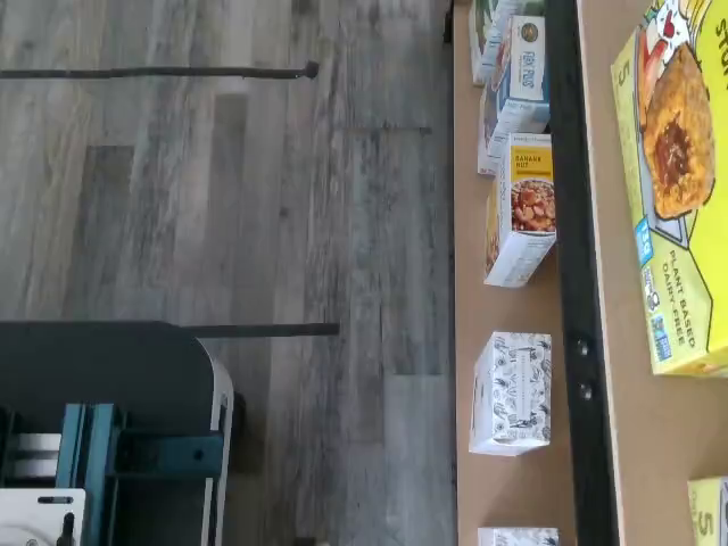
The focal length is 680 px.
The camera sees the grey plank floor at (228, 193) at a depth of one hundred nine centimetres.
From the lens, the spot at pixel (302, 307) is about one hundred three centimetres away.
From where the picture was taken, the spot at pixel (322, 93) is about one hundred fourteen centimetres away.
The depth of the spot at pixel (73, 149) is one hundred twelve centimetres.
The distance of the spot at pixel (322, 93) from the grey plank floor at (228, 193) is about twenty-three centimetres.
The camera is separated from the spot at pixel (23, 137) by one hundred fourteen centimetres.
The distance of the spot at pixel (23, 137) from the spot at pixel (340, 92) is about fifty-three centimetres.
